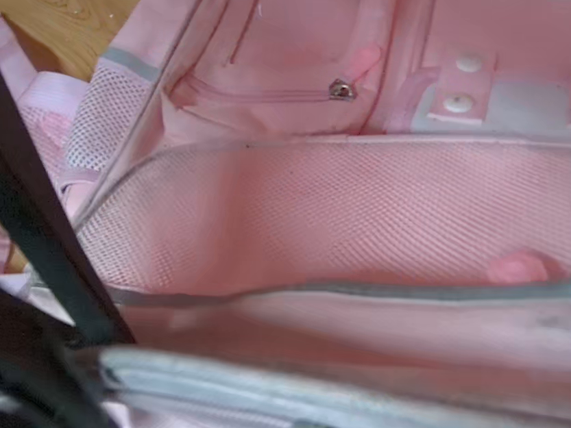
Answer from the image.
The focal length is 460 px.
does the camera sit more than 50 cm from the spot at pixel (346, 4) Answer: No.
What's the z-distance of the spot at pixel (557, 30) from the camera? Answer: 22.9 cm.
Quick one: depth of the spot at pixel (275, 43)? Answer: 25.9 cm.
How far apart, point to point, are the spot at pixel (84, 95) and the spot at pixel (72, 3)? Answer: 22.6 cm.
